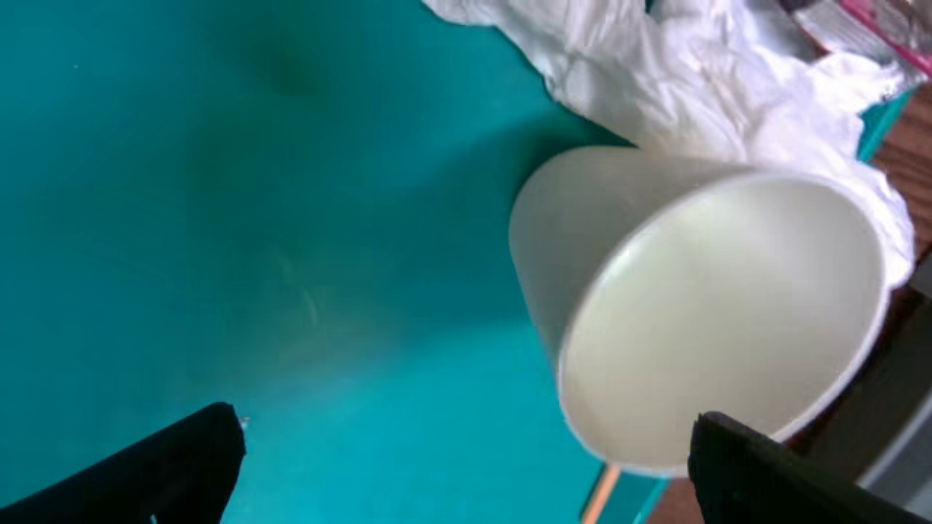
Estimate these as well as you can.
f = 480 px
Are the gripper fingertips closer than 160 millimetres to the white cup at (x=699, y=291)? yes
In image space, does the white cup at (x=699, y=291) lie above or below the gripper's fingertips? above
